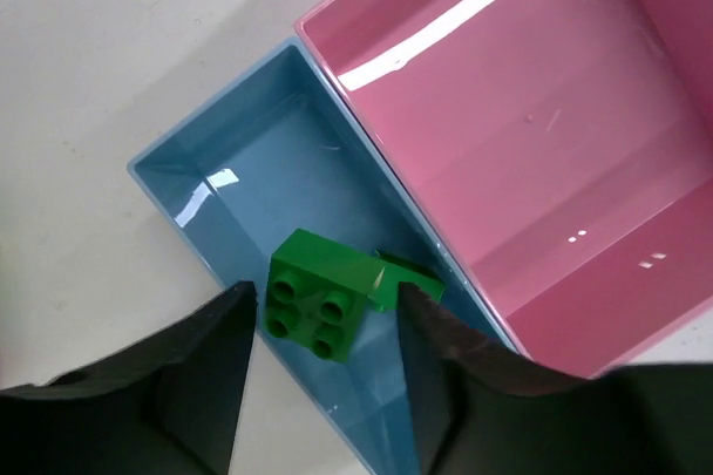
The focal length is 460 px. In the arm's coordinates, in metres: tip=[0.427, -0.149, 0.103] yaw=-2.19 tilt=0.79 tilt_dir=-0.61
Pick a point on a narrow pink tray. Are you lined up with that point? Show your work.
Narrow pink tray: pixel (531, 88)
Spot straight below the gripper: (332, 256)
Gap right in the image ~ 0.097 m
Gap up in the image ~ 0.081 m
Image right, in the arm's axes = (cos(yaw), sin(yaw)) = (cos(-2.19), sin(-2.19)) = (-0.580, -0.814)
Image up, in the arm's axes = (-sin(yaw), cos(yaw)) = (0.814, -0.580)
Move = gap right * image right + gap up * image up = 0.097 * (-0.580, -0.814) + 0.081 * (0.814, -0.580) = (0.010, -0.126) m
Goal = tip + move = (0.427, -0.149) + (0.010, -0.126) = (0.437, -0.275) m
Length of the move = sqrt(0.010**2 + (-0.126)**2) = 0.126 m
Lined up (within 0.02 m)? 0.126 >= 0.02, so no
